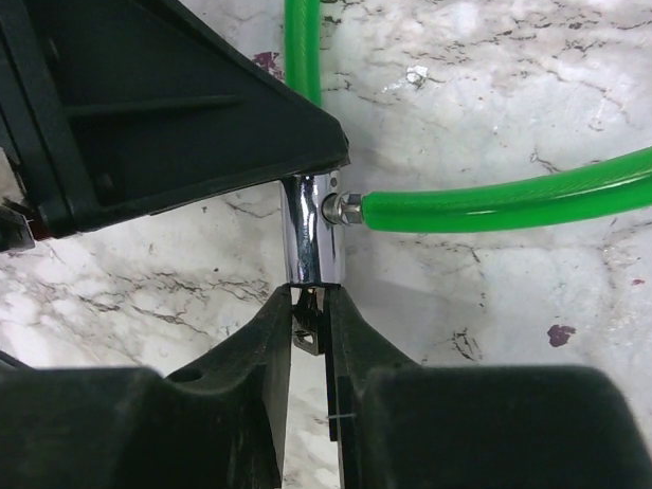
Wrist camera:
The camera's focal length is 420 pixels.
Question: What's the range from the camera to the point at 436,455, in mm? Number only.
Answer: 29

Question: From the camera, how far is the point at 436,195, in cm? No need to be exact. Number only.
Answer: 11

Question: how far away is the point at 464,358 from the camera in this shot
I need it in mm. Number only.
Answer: 161

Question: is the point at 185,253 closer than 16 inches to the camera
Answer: yes

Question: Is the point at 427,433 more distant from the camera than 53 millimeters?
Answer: no

